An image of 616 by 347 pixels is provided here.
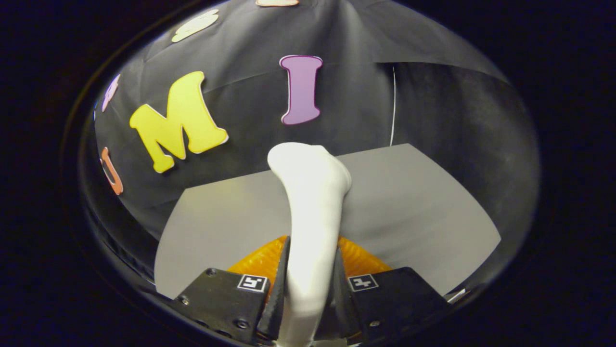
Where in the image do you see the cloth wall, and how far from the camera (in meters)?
(432, 106), 0.307 meters

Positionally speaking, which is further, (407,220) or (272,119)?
(272,119)

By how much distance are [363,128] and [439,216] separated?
1.813 feet

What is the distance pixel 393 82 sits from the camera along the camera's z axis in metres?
0.42

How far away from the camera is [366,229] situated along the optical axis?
0.15 m

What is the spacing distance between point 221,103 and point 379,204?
510 mm

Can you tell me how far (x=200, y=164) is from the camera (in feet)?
1.45

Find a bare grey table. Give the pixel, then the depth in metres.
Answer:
(414, 202), 0.161 metres

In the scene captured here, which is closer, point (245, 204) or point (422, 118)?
point (245, 204)

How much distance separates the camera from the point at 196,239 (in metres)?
0.16

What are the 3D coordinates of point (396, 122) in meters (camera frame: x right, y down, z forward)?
(0.341, -0.248, 0.529)

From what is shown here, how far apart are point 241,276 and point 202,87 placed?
20.91 inches

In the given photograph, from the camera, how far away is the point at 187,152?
1.276 feet

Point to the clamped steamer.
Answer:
(313, 211)

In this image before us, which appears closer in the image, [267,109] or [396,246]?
[396,246]

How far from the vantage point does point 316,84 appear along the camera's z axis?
476mm

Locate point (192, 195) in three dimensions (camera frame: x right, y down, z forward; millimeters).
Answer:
(-249, 47, 247)

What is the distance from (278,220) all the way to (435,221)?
194 mm

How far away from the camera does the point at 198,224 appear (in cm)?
18.3

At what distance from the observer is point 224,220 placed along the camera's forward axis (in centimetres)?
18.9
